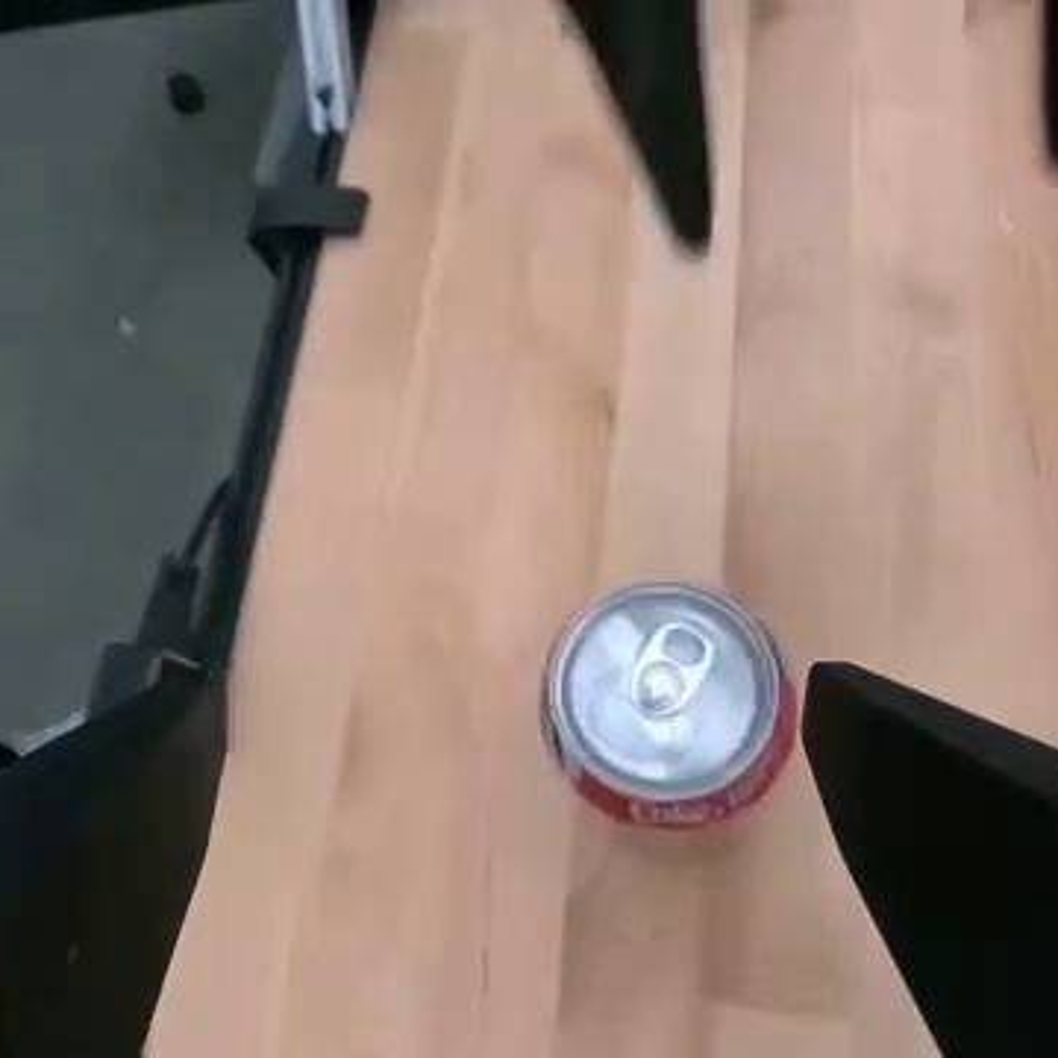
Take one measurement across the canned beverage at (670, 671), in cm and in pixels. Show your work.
Actual size ~ 5.8 cm
Endpoints: (670, 586), (670, 827)
Size in the image = 827 - 586 = 241 px
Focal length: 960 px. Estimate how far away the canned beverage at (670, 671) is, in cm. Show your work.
Distance = focal length * actual size / size in the image = 960 * 5.8 / 241 = 23.1 cm
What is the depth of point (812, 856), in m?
0.32
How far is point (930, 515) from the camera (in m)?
0.35
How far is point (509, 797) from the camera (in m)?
0.35
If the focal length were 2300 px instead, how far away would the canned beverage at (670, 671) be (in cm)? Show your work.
Distance = focal length * actual size / size in the image = 2300 * 5.8 / 241 = 55.4 cm
